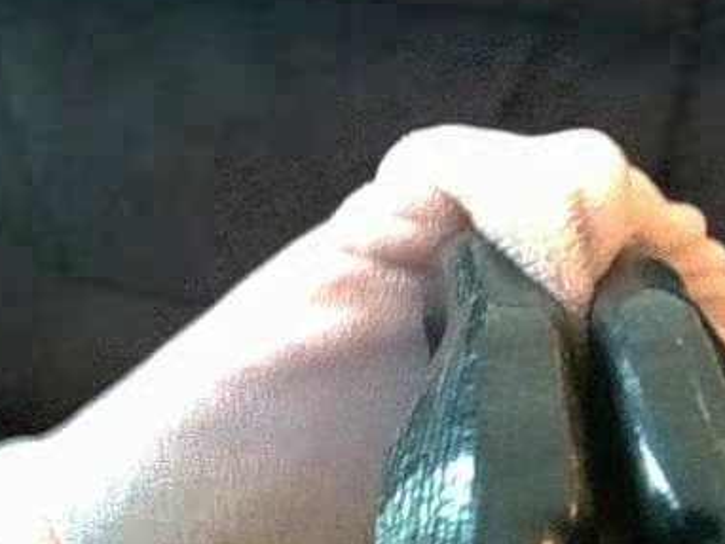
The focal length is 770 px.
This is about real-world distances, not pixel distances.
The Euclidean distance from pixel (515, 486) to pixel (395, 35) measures 38.8 cm.
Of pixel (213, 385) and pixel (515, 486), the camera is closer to pixel (515, 486).
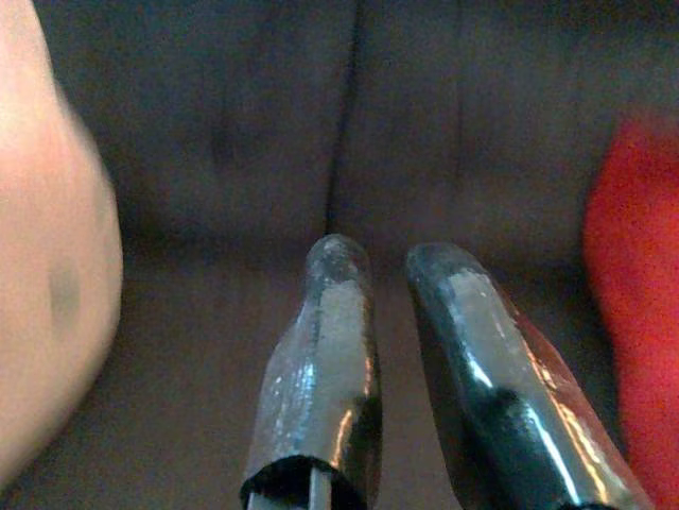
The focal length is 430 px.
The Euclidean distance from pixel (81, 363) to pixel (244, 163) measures 25.7 cm.
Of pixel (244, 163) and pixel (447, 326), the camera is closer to pixel (447, 326).
